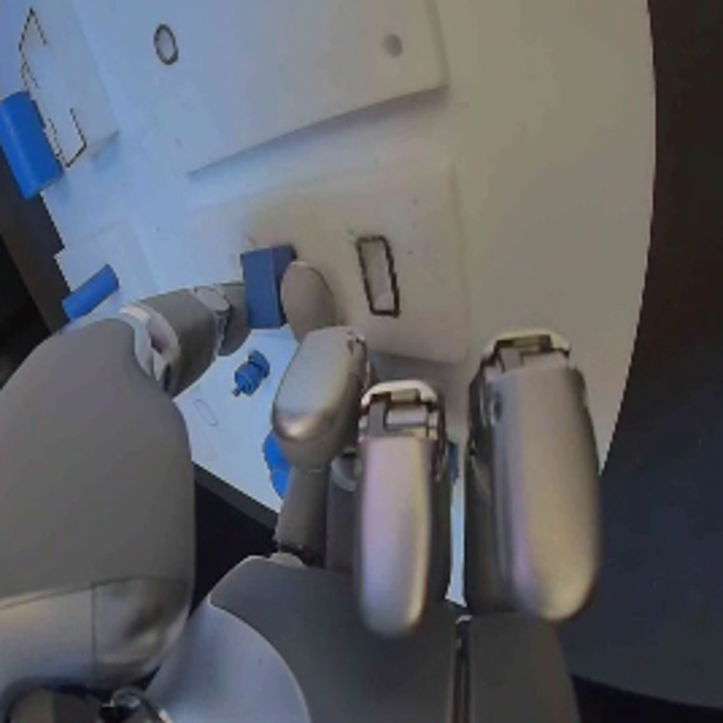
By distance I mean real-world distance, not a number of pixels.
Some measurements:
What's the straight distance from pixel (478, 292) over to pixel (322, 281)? 2 inches.
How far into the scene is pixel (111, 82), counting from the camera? 5 inches.
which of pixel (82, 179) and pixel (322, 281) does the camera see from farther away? Pixel (82, 179).
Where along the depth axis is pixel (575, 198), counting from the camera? 3 inches.
